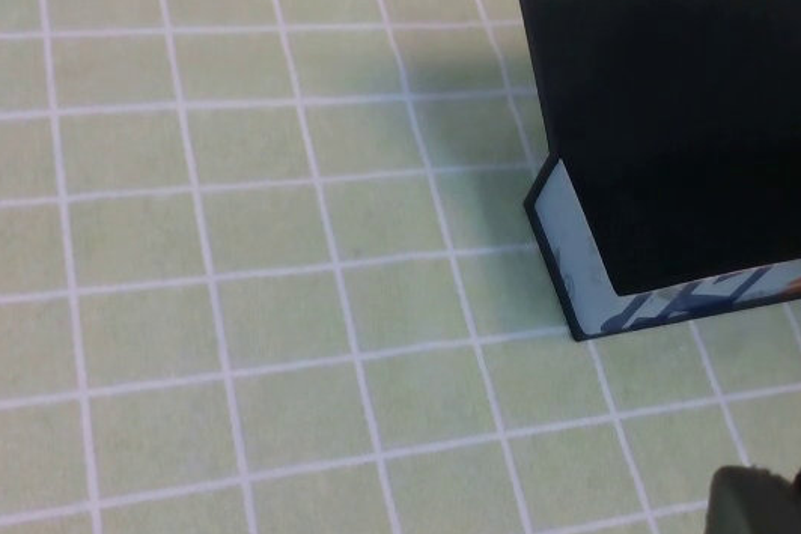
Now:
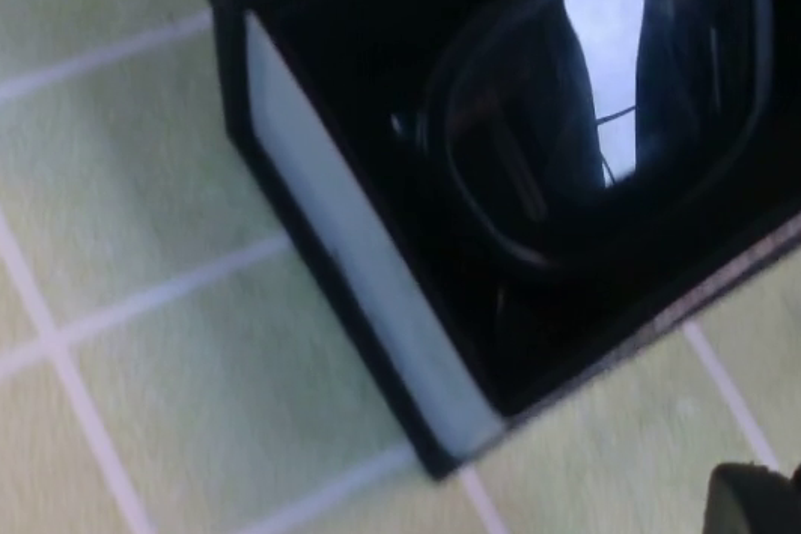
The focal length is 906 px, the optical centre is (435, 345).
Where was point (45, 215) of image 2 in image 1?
[456, 213]
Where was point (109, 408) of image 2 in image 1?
[466, 280]
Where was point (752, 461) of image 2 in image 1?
[704, 376]
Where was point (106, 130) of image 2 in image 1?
[482, 192]
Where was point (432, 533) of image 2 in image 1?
[573, 358]
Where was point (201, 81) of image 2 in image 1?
[518, 185]
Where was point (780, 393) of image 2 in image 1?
[721, 357]
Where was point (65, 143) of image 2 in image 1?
[467, 192]
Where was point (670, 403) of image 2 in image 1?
[675, 346]
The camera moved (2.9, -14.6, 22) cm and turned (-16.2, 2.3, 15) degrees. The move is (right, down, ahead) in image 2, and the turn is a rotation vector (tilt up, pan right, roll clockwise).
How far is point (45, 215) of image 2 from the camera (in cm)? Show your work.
Match in image 1: (456, 213)
Lens distortion: small
Without the rotation = (456, 213) rotated by (16.2, -2.3, -15) degrees = (347, -61)
Disparity in x = 347 - 45 = 302 px
Pixels from centre = 347 - 435 = -88 px
Depth = (focal length * move right - pixels from centre * move ahead) / disparity = (906 * 2.9 - (-88) * 22) / 302 = (2627.4 - (-1936)) / 302 = 4563.4 / 302 = 15.1 cm
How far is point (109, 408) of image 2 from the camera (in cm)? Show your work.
Match in image 1: (466, 280)
Lens distortion: small
Without the rotation = (466, 280) rotated by (16.2, -2.3, -15) degrees = (377, 11)
Disparity in y = 11 - 408 = -397 px
Pixels from centre = 11 - 345 = -334 px
Depth = (focal length * move down - pixels from centre * move ahead) / disparity = (906 * (-14.6) - (-334) * 22) / (-397) = (-13227.6 - (-7348)) / (-397) = -5879.6 / (-397) = 14.8 cm
